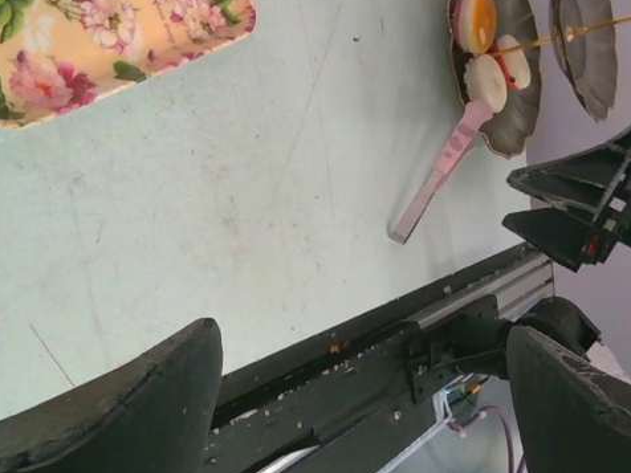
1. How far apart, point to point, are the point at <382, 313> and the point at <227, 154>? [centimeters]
23.0 centimetres
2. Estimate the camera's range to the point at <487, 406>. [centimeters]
67.0 centimetres
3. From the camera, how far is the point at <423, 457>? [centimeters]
59.3 centimetres
